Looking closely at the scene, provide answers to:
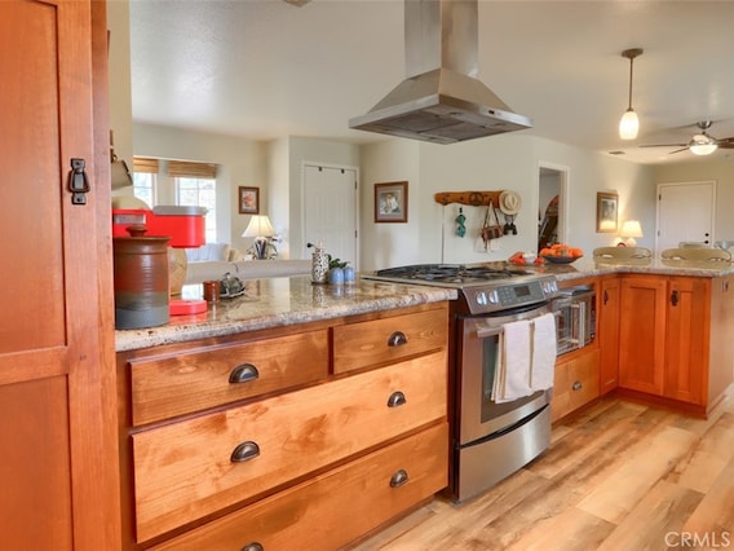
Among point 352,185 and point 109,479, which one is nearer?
point 109,479

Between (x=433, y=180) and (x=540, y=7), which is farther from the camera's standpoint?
(x=433, y=180)

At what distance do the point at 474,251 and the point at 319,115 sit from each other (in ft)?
8.46

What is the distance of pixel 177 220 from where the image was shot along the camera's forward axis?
4.42 ft

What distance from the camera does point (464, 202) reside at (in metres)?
5.99

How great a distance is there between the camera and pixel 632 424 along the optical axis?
110 inches

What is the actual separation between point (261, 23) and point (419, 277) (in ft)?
6.22

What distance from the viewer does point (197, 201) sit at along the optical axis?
6.84m

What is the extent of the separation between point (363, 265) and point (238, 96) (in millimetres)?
3291

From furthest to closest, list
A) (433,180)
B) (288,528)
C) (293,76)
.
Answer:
(433,180), (293,76), (288,528)

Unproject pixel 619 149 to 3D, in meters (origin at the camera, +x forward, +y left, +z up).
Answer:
(7.33, -3.71, 1.85)

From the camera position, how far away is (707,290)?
9.15 feet

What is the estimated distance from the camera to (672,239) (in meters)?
9.05

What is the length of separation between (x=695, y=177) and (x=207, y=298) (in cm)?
966

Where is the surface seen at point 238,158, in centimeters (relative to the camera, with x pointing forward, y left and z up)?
(681, 175, 159)

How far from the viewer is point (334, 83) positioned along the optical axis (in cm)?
419

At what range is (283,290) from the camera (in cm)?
190

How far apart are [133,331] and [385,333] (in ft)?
2.63

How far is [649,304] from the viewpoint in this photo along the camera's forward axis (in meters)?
3.01

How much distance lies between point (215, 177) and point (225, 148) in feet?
1.45

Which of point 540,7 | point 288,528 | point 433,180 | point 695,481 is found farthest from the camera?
point 433,180

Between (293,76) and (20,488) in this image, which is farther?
(293,76)

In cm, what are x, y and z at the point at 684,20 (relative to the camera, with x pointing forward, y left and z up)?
(290, -184, 148)
